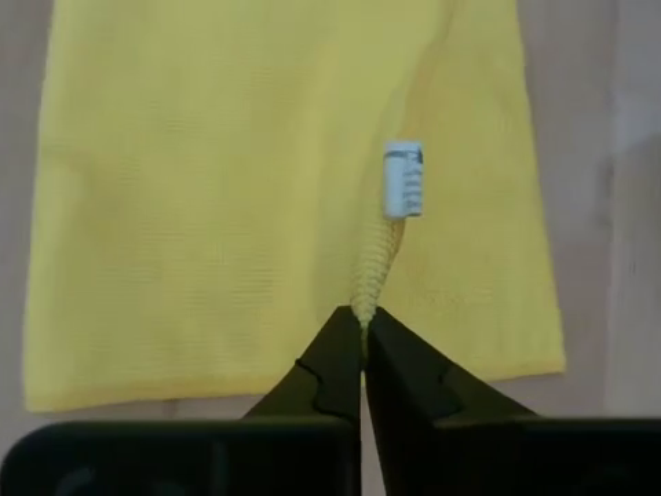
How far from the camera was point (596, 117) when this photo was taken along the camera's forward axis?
0.232 metres

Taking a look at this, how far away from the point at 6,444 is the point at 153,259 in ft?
0.247

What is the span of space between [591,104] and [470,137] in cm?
8.0

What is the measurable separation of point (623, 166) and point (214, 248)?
0.683 feet

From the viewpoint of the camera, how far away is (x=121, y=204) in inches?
6.23

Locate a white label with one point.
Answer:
(401, 179)

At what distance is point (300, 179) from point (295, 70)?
48 mm

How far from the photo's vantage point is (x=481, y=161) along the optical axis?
0.205m

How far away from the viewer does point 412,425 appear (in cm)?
6.6

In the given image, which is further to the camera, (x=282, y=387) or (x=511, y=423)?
(x=282, y=387)

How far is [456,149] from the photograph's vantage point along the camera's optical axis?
0.668 feet

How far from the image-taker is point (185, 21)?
18.0 centimetres

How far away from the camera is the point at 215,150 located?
17.1cm

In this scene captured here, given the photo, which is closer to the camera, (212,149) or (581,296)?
(212,149)

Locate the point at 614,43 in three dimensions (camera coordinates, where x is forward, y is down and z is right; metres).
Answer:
(0.247, -0.112, 0.156)

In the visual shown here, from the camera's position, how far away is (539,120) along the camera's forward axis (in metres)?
0.222

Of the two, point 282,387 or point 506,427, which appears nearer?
point 506,427

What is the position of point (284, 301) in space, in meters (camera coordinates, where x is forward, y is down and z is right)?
(0.165, 0.020, -0.017)
